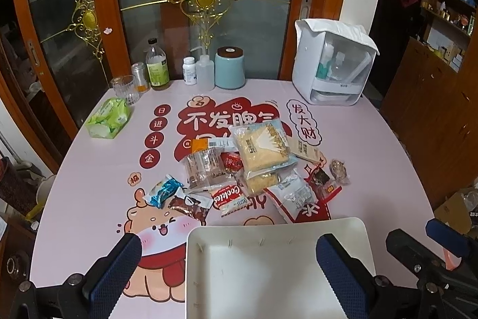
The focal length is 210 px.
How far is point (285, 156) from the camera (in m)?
0.430
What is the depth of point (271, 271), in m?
0.347
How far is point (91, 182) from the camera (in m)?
0.453
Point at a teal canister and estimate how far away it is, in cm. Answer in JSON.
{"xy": [228, 60], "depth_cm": 59.0}
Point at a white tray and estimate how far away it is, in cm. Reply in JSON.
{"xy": [264, 313], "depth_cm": 30.2}
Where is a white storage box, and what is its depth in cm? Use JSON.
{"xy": [336, 53], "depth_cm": 50.7}
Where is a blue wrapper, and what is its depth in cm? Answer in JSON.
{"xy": [166, 187], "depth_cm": 43.2}
